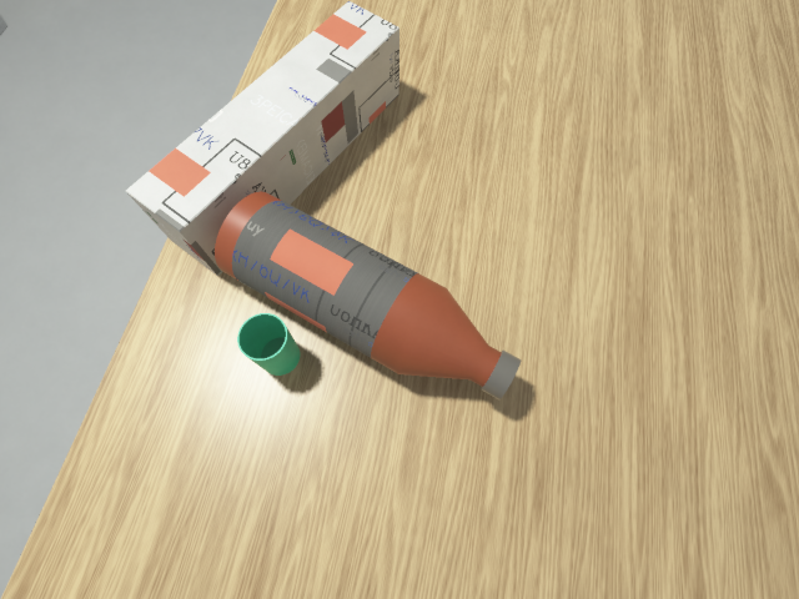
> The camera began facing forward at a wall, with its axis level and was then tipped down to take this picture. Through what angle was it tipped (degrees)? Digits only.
68
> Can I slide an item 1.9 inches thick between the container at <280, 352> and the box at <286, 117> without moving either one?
yes
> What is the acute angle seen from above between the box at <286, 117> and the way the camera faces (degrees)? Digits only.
36
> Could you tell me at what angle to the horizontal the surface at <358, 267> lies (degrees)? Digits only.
11
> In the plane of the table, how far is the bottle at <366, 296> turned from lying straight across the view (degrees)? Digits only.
31
